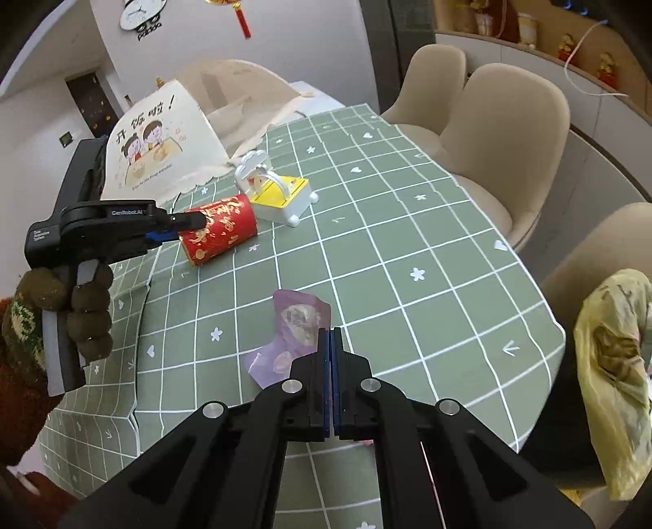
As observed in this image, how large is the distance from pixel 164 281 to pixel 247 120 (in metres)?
0.51

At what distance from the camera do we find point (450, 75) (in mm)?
684

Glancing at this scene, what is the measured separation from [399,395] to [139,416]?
10.86 inches

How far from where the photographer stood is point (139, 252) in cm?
22.2

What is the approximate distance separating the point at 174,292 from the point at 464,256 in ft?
1.08

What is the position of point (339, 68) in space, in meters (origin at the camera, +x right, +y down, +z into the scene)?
(0.098, -1.551, 1.432)

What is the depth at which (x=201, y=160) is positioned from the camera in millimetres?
419

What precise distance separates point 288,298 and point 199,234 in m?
0.14

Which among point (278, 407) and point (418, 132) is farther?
point (418, 132)

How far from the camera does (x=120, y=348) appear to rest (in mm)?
240

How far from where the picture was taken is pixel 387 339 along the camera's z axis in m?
0.19

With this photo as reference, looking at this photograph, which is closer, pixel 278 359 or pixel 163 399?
pixel 278 359

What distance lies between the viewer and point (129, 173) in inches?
15.72

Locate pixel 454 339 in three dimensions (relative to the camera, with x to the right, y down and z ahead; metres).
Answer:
(0.101, 0.052, 0.176)

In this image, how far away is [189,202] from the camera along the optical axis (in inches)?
15.33

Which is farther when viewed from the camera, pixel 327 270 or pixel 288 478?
pixel 327 270

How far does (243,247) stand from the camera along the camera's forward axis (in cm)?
28.4
